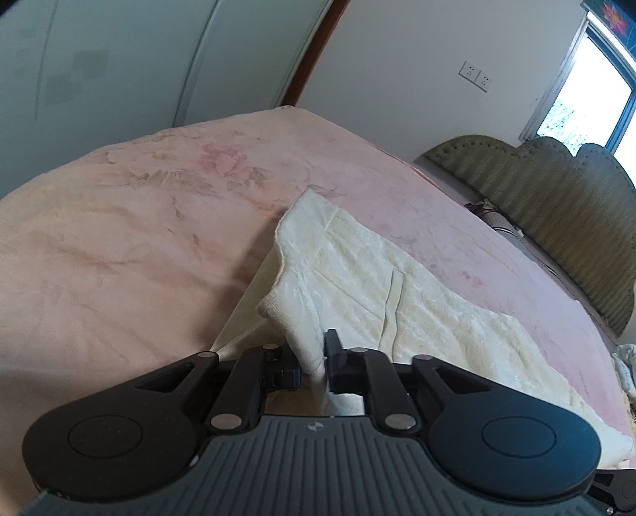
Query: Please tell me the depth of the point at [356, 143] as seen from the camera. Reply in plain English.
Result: The point at [356, 143] lies at roughly 0.63 metres from the camera.
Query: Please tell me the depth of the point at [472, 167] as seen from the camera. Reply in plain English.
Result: The point at [472, 167] lies at roughly 1.26 metres from the camera.
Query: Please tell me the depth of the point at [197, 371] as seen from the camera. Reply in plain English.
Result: The point at [197, 371] lies at roughly 0.08 metres from the camera.
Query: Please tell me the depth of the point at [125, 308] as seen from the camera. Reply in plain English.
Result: The point at [125, 308] lies at roughly 0.13 metres from the camera.
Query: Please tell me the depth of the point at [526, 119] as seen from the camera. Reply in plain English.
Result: The point at [526, 119] lies at roughly 1.08 metres from the camera.
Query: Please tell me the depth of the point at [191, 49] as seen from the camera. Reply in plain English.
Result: The point at [191, 49] lies at roughly 0.57 metres from the camera.
